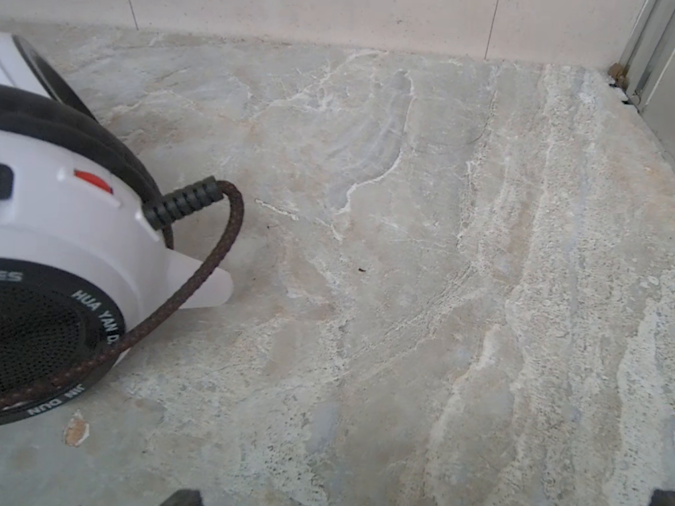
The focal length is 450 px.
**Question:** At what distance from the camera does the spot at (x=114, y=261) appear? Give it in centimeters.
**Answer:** 15.2 cm

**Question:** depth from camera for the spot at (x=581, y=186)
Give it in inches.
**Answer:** 11.0 in

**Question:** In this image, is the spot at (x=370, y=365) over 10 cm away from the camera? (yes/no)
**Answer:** yes

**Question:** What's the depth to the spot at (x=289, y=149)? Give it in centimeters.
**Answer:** 29.5 cm

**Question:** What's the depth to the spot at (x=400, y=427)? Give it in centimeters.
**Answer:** 17.8 cm

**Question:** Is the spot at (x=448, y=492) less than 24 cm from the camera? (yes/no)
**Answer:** yes

